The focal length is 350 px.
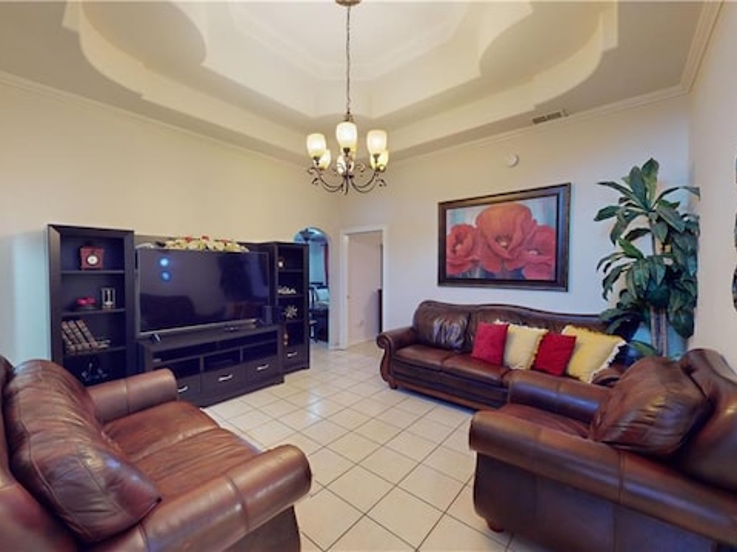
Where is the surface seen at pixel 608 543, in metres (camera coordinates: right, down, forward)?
(0.94, 1.07, 1.50)

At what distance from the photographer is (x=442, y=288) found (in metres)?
4.65

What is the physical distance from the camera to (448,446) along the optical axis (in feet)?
8.94

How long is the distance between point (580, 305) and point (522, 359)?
93cm

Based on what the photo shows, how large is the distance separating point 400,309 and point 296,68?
3.28 meters

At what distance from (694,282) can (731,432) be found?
188 cm

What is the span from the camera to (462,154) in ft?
14.7

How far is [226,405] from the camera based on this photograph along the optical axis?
3336 millimetres

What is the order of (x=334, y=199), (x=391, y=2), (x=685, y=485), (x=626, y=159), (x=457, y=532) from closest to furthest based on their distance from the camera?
(x=685, y=485) → (x=457, y=532) → (x=391, y=2) → (x=626, y=159) → (x=334, y=199)

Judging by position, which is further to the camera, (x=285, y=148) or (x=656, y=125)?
(x=285, y=148)

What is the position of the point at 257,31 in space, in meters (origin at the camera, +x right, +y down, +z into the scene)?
(-1.04, -2.24, 3.12)

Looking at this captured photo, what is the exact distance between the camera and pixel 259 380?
377cm

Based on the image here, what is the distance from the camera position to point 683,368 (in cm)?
205

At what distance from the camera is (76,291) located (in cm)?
290

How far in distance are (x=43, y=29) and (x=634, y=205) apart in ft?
14.6

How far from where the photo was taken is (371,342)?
20.4 feet

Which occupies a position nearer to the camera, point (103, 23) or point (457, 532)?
point (457, 532)

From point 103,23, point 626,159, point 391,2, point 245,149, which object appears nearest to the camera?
point 103,23

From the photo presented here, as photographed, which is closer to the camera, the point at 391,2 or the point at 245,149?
the point at 391,2

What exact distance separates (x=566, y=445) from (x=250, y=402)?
2.82m

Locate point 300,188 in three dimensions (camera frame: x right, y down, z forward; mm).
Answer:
(-1021, -1272, 5004)

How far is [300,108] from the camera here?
3905 mm

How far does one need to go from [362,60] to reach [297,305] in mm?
2951
